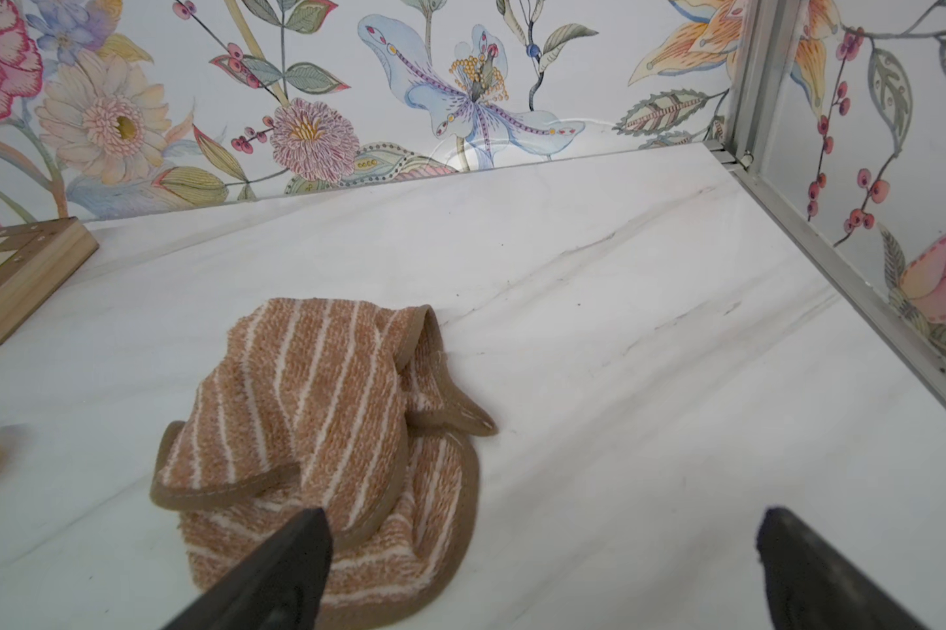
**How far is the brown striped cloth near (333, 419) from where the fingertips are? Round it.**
I estimate 13 centimetres.

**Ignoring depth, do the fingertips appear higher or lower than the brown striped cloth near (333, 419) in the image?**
The fingertips are lower in the image.

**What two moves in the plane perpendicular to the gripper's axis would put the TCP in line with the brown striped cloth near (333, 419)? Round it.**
Shift 9 centimetres left and 4 centimetres down.

